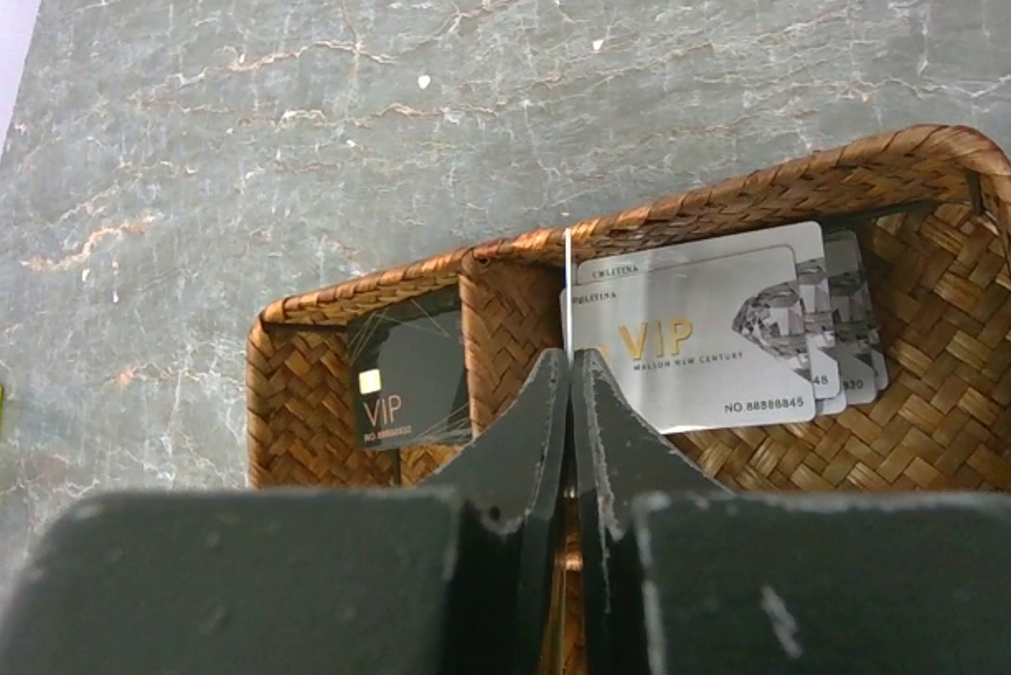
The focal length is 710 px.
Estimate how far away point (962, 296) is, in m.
0.222
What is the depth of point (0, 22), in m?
0.617
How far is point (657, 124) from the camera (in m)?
0.284
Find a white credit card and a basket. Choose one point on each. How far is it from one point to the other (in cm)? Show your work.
White credit card: pixel (686, 327), depth ≈ 23.4 cm
Basket: pixel (968, 426), depth ≈ 21.6 cm
Gap across the image ≈ 8.9 cm
Depth gap = 23.4 - 21.6 = 1.8 cm
Straight-line distance = sqrt(gap across the image^2 + depth gap^2) = sqrt(8.9^2 + 1.8^2) = 9.1 cm
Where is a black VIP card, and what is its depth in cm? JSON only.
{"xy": [409, 398], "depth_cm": 27.2}
